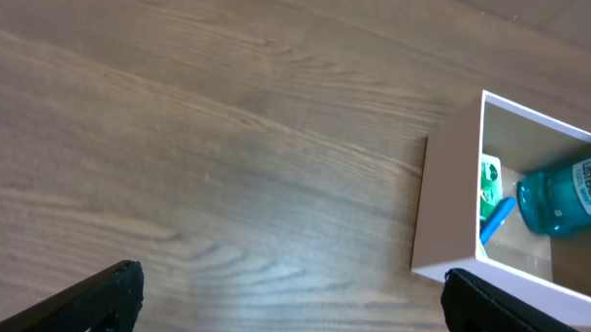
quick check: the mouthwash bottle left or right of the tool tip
Right.

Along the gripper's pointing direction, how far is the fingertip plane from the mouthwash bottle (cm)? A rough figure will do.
Around 25 cm.

